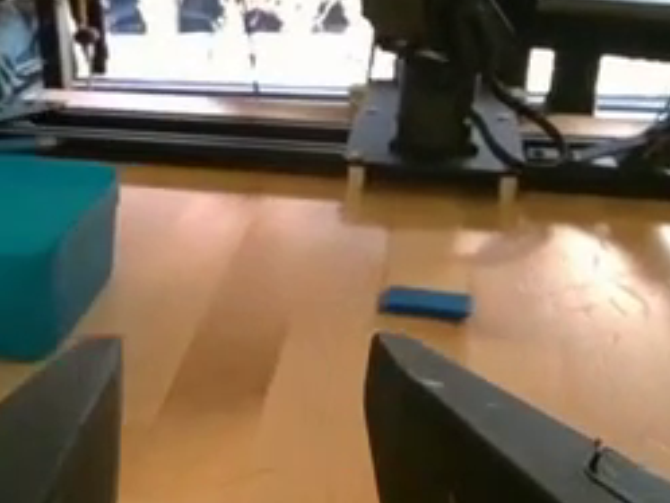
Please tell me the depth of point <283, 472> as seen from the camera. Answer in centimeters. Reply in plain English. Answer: The camera sees point <283, 472> at a depth of 38.5 cm.
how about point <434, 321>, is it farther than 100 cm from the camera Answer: no
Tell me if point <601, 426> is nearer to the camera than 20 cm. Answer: no
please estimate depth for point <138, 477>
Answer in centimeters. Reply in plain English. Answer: Point <138, 477> appears at a camera distance of 37.5 cm.
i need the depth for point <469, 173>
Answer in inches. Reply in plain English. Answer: The camera sees point <469, 173> at a depth of 25.9 in.
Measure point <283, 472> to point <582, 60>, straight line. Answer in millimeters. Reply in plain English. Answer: Measured point to point, point <283, 472> and point <582, 60> are 734 mm apart.
